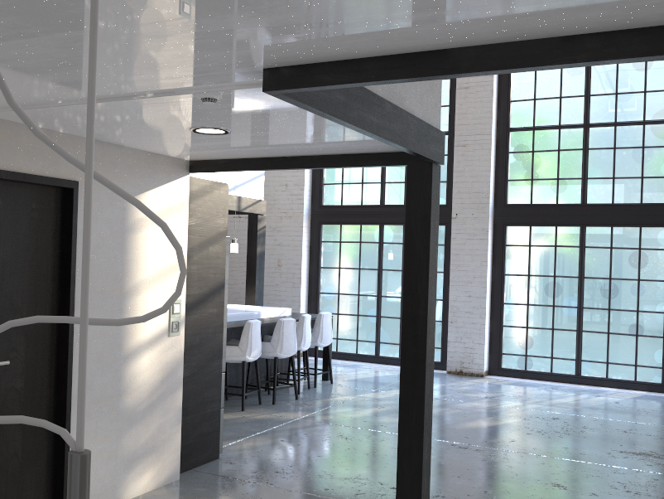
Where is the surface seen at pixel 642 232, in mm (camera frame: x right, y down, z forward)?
(4190, -227, 10117)

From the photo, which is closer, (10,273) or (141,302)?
(10,273)

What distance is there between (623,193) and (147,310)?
759 cm

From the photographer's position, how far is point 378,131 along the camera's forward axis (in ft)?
11.5

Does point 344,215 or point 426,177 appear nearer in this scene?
point 426,177

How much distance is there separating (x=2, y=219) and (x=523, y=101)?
8574 mm

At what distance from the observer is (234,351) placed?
7640 millimetres

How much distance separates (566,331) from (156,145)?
7.62 m

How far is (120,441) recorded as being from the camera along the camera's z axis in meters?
4.63

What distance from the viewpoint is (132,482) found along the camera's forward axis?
4.74 m

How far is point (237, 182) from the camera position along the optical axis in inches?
371

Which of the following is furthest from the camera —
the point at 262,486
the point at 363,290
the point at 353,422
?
the point at 363,290

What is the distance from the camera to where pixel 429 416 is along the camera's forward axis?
14.4 ft

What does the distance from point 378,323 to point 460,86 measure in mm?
3824

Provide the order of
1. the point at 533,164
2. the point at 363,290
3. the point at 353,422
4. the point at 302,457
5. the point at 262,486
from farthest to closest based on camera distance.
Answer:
the point at 363,290 → the point at 533,164 → the point at 353,422 → the point at 302,457 → the point at 262,486

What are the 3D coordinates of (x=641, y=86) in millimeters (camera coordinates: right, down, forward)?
(4183, -2202, 10183)

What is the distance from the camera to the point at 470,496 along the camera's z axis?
513 centimetres

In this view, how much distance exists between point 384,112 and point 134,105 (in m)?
1.18

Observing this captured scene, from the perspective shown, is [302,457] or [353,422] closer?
[302,457]

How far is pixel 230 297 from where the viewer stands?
12.6 metres

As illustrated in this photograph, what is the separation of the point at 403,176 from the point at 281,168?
271 inches

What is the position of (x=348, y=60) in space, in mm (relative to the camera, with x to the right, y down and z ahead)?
(56, -638, 2493)

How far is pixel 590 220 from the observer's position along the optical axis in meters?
10.3
